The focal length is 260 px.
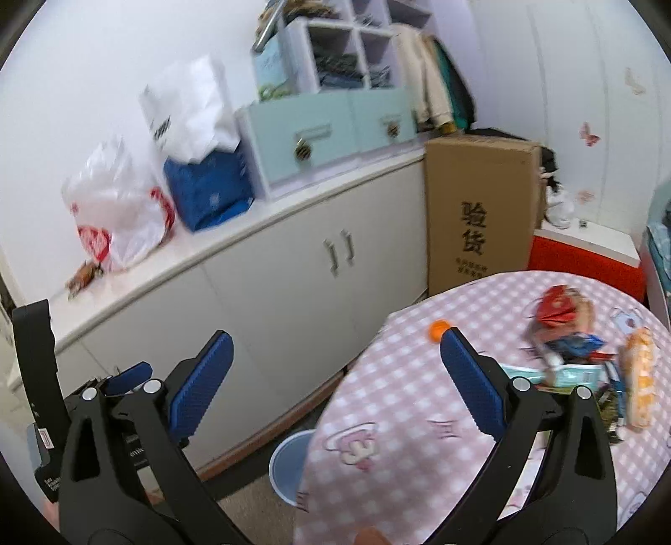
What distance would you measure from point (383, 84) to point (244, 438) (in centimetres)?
154.1

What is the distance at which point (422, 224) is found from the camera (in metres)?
1.083

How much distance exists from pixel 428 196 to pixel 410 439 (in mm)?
980

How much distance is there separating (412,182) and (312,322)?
2.099 ft

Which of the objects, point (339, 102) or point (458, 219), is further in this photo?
point (458, 219)

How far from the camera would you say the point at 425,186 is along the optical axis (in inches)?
40.21

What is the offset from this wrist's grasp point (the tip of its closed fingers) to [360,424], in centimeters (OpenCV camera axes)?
(2.1, 12.7, 9.0)

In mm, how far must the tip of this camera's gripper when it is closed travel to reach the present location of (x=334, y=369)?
949

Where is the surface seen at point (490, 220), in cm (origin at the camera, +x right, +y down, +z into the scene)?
(57.8, -14.6, 84.7)

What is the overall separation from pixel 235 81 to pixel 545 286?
1147 mm

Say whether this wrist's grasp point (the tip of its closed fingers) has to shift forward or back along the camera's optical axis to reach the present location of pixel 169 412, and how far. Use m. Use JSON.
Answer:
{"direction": "back", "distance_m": 0.074}

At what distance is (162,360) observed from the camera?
0.508 meters

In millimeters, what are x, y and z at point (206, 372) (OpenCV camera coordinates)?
(-49, 42, 80)

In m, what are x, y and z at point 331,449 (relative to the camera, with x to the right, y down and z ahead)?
(-0.006, 0.182, 0.199)

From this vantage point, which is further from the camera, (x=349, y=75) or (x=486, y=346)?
(x=349, y=75)

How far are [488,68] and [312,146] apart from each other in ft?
3.870

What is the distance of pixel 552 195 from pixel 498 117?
530 mm

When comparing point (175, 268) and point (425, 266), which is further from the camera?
point (425, 266)

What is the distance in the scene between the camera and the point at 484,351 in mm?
256

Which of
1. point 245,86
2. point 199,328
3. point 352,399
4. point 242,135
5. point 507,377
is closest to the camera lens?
point 507,377

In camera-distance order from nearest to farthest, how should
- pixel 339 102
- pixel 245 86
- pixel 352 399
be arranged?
pixel 352 399
pixel 339 102
pixel 245 86

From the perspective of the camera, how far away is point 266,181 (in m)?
0.693

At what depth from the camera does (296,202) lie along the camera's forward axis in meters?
0.678

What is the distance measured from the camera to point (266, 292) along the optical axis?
2.210ft

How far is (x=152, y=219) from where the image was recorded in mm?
576

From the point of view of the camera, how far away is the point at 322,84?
705mm

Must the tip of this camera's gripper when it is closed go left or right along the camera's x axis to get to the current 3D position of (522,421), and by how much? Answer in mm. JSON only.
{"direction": "right", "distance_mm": 51}
